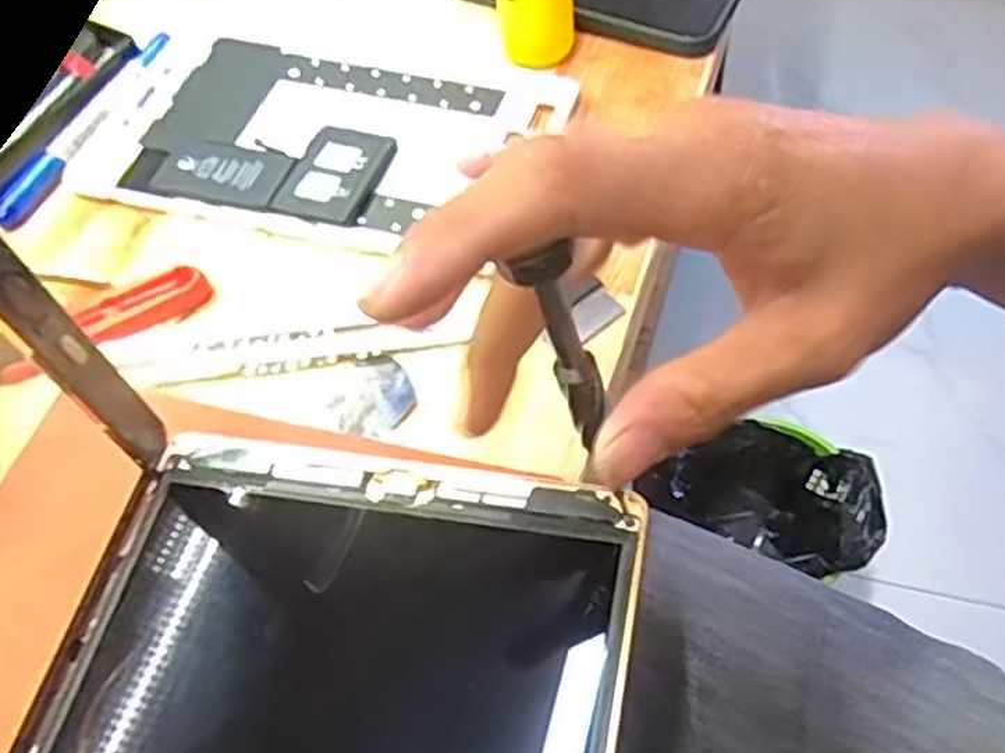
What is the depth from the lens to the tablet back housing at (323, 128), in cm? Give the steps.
Edge pixels: (148, 66), (570, 118)
Physical span across the line of sight ≈ 19.3 cm
Apparent span = √((570 − 148)² + (118 − 66)²) = 425 px
Focal length ≈ 860 px
Depth = focal length × physical span / apparent span = 860 × 19.3 / 425 = 39.1 cm
